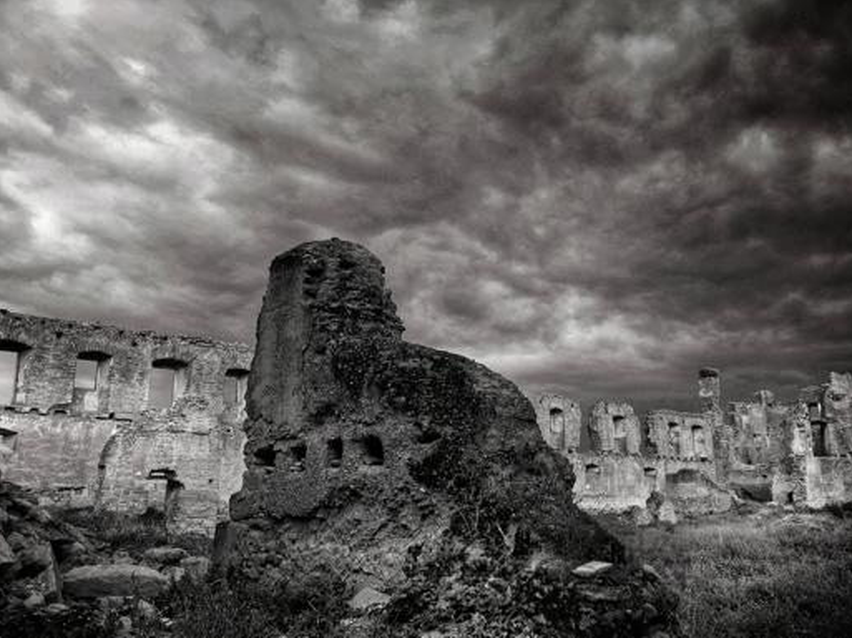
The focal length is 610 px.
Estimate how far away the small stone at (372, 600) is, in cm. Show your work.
Opposite edges: (348, 604), (389, 594)
Actual size: about 39.3 cm
Apparent size = sqrt((389 - 348)^2 + (604 - 594)^2) = 42 px
Distance = focal length * actual size / apparent size = 610 * 39.3 / 42 = 570.8 cm
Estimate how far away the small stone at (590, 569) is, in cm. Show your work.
Opposite edges: (574, 575), (611, 562)
Actual size: about 32.7 cm
Apparent size = sqrt((611 - 574)^2 + (575 - 562)^2) = 39 px
Distance = focal length * actual size / apparent size = 610 * 32.7 / 39 = 511.5 cm
